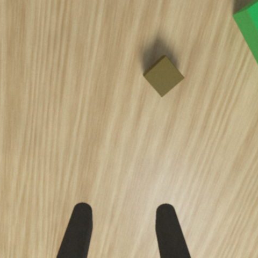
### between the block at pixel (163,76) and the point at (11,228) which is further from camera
the point at (11,228)

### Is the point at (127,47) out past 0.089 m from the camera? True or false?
true

